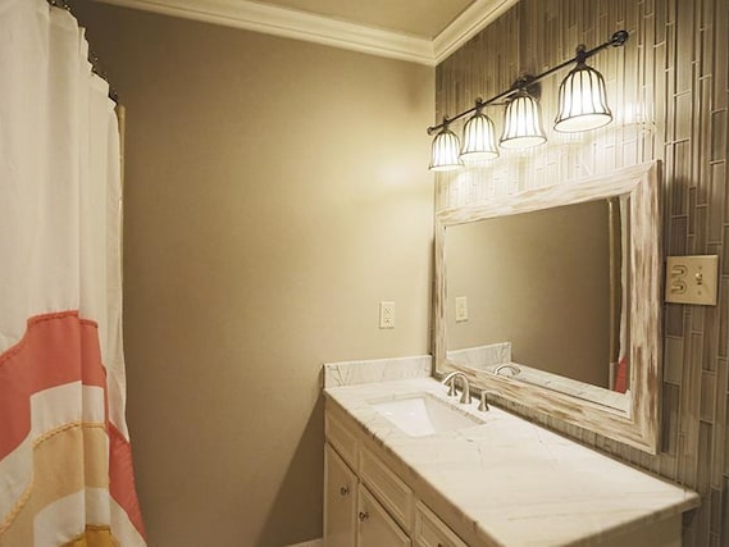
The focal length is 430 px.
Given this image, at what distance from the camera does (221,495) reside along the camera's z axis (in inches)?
72.9

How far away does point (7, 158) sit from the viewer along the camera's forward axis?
2.60 feet

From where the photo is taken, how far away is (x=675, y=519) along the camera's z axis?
107 cm

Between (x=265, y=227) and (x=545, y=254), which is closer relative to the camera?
(x=545, y=254)

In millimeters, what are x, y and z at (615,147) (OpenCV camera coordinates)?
(746, -373, 1285)

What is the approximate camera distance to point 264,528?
1920mm

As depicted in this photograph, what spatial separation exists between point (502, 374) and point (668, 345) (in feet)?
2.10

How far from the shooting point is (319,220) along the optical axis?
1.98m

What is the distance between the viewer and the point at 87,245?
113cm

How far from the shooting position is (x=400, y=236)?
212 centimetres

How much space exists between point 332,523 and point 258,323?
0.92 meters

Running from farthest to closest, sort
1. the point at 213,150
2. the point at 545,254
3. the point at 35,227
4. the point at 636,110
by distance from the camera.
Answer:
the point at 213,150 > the point at 545,254 > the point at 636,110 > the point at 35,227

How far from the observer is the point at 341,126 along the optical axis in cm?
201

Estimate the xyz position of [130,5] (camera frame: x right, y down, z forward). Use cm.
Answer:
(-92, -105, 170)

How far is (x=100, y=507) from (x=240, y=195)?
3.97 ft

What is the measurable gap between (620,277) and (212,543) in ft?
6.21

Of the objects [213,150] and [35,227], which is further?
[213,150]

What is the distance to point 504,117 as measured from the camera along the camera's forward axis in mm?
1694

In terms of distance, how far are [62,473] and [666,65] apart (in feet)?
5.93

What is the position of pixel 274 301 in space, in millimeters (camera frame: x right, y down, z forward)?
(-398, 125, 1917)

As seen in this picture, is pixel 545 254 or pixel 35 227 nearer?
pixel 35 227

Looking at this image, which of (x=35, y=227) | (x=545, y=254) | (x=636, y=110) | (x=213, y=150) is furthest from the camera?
(x=213, y=150)

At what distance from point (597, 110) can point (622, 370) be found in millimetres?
745
